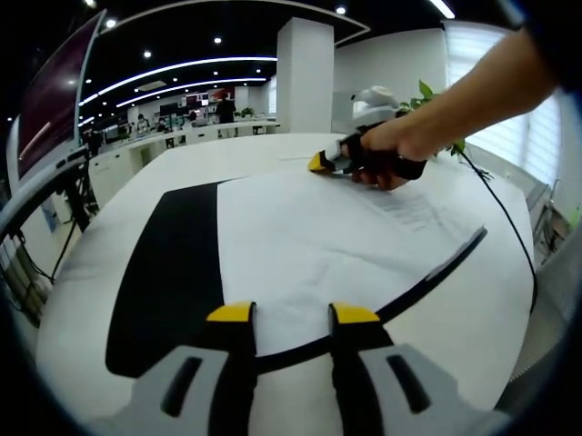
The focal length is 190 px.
* **the spot at (331,336) depth (from camera):** 9.6 cm.
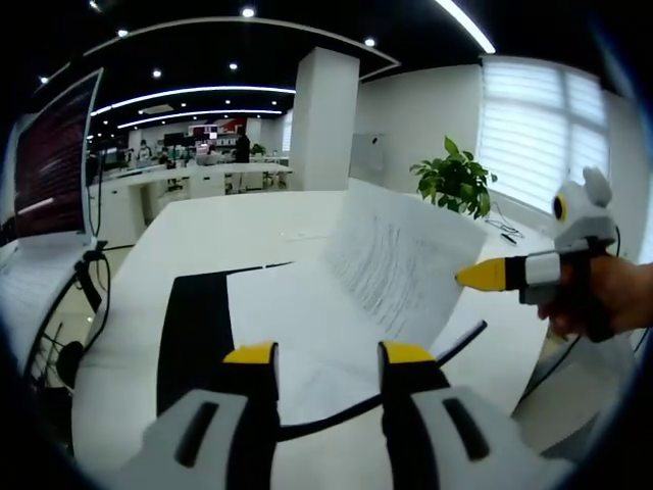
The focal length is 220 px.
* **the spot at (461,144) depth (from camera):** 204.8 cm.
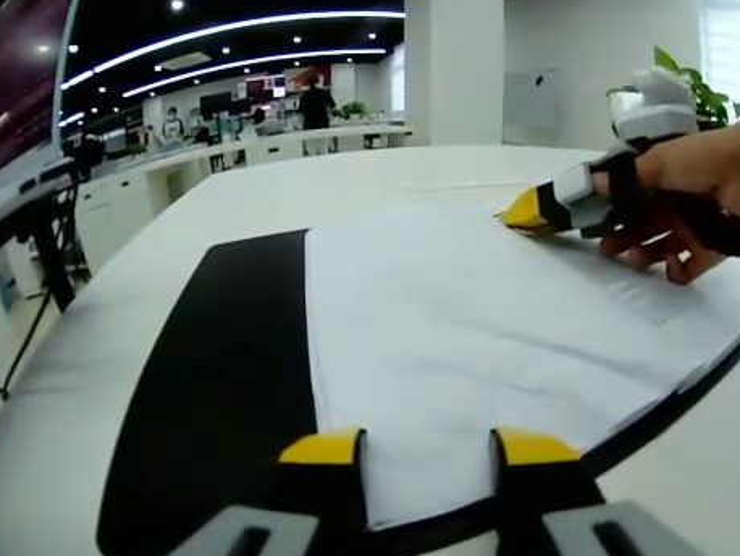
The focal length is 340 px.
* **the spot at (383,396) depth (from camera):** 14.2 cm.
